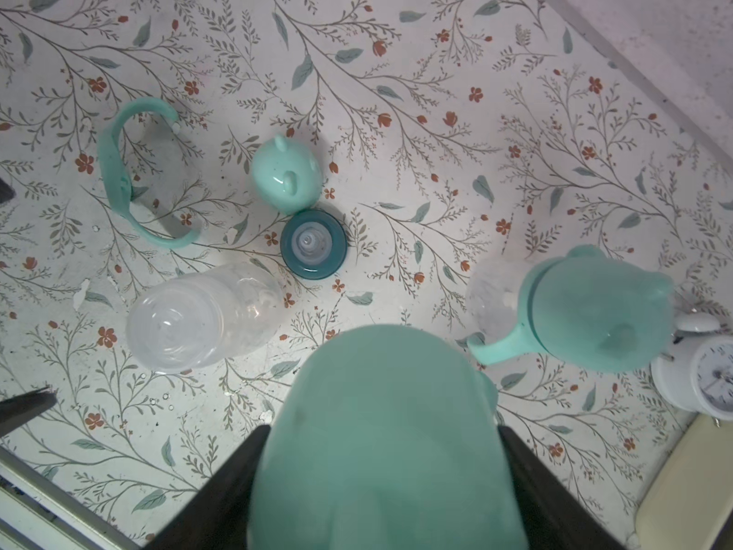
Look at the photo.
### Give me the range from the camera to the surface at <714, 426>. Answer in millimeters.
about 319mm

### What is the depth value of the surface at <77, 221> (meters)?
about 0.325m

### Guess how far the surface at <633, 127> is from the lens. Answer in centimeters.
about 34.9cm

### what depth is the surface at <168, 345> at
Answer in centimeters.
about 18.9cm

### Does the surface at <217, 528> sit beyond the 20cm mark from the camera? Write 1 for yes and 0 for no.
0

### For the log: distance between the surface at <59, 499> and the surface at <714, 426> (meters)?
about 0.682m

